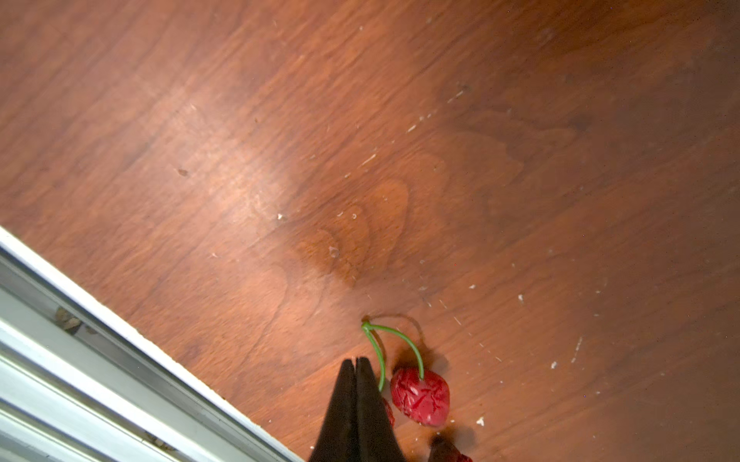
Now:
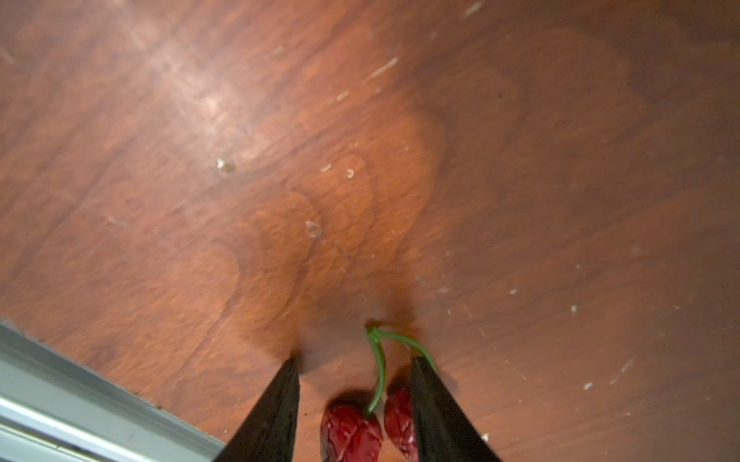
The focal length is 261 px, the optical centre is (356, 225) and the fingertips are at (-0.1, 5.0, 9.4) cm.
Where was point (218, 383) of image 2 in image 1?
[267, 374]
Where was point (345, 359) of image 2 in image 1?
[360, 348]
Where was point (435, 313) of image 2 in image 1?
[420, 306]
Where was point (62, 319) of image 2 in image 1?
[170, 325]
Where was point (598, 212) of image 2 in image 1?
[515, 227]
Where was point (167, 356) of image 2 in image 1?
[234, 352]
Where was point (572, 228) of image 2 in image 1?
[500, 239]
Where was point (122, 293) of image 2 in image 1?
[212, 303]
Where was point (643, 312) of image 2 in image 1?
[573, 297]
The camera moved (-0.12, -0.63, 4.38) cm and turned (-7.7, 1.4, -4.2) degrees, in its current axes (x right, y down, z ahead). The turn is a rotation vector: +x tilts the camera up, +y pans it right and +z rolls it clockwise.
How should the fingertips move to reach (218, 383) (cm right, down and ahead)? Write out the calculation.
In image 1: (267, 374)
Lens distortion: small
Without the rotation = (267, 374) rotated by (7.7, -1.4, 4.2) degrees = (257, 325)
Disparity in y = 325 - 383 = -58 px
Pixels from centre = 325 - 225 = 100 px
Depth = (focal length * move down - pixels from centre * move ahead) / disparity = (261 * (-0.63) - 100 * 4.38) / (-58) = (-164.43 - 438) / (-58) = -602.43 / (-58) = 10.4 cm
Right of the camera ≈ -5.5 cm
Down from the camera ≈ 5.9 cm
From the fingertips = (right, down, depth) - fingertips = (-5.5, 5.9, 10.4) - (-0.1, 5.0, 9.4) = (-5.4, 0.9, 1.0) cm
Would the fingertips close on that exact spot? no
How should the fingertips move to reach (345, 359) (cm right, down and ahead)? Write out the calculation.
In image 1: (360, 348)
Lens distortion: small
Without the rotation = (360, 348) rotated by (7.7, -1.4, 4.2) degrees = (346, 307)
Disparity in y = 307 - 359 = -52 px
Pixels from centre = 307 - 225 = 82 px
Depth = (focal length * move down - pixels from centre * move ahead) / disparity = (261 * (-0.63) - 82 * 4.38) / (-52) = (-164.43 - 359.16) / (-52) = -523.59 / (-52) = 10.1 cm
Right of the camera ≈ -0.4 cm
Down from the camera ≈ 4.9 cm
From the fingertips = (right, down, depth) - fingertips = (-0.4, 4.9, 10.1) - (-0.1, 5.0, 9.4) = (-0.3, -0.1, 0.7) cm
Would the fingertips close on that exact spot? maybe
